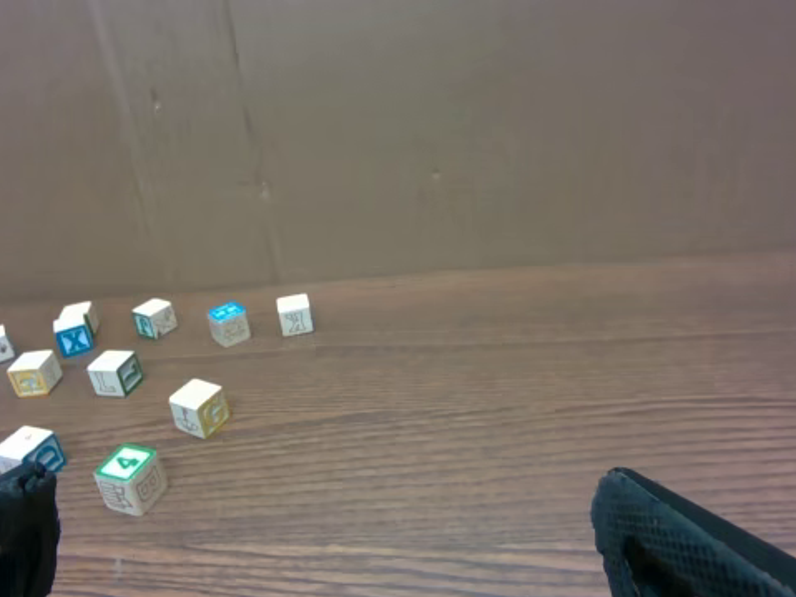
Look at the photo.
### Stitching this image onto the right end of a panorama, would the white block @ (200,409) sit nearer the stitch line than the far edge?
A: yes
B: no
A

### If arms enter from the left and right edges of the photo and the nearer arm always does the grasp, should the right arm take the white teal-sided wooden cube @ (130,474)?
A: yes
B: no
B

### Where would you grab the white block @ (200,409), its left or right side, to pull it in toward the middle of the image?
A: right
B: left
A

